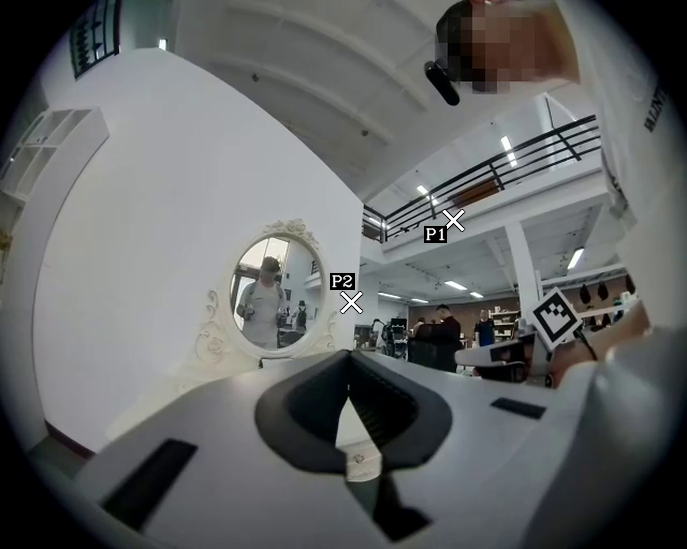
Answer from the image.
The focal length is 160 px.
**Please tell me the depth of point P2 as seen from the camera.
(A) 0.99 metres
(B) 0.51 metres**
A

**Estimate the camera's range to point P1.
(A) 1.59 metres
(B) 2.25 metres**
B

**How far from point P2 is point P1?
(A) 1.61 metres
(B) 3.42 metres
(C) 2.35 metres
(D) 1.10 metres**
C

